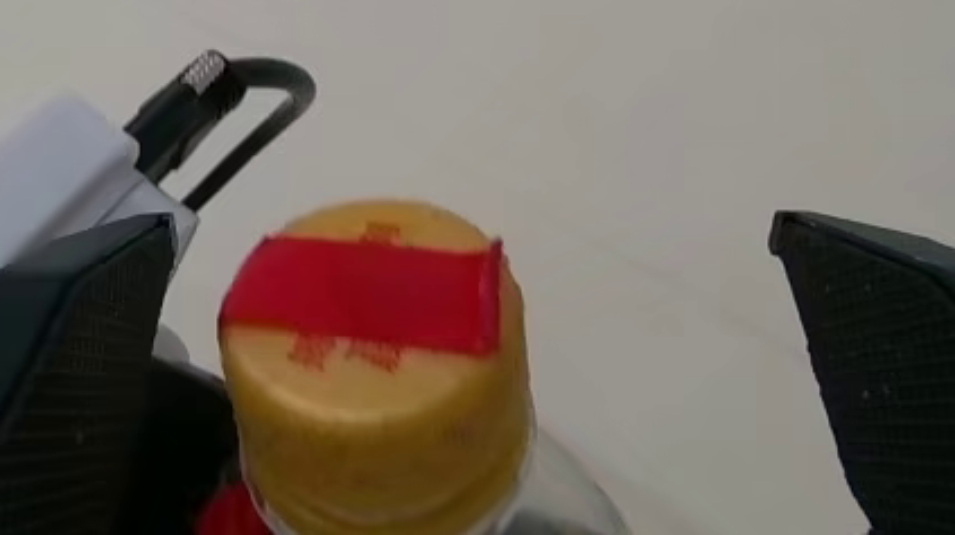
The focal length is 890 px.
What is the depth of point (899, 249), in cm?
8.2
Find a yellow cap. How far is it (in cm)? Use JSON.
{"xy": [382, 454], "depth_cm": 8.0}
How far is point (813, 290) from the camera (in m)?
0.096
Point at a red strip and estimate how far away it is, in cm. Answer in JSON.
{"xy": [402, 296], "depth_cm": 8.8}
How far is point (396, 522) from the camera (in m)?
0.084
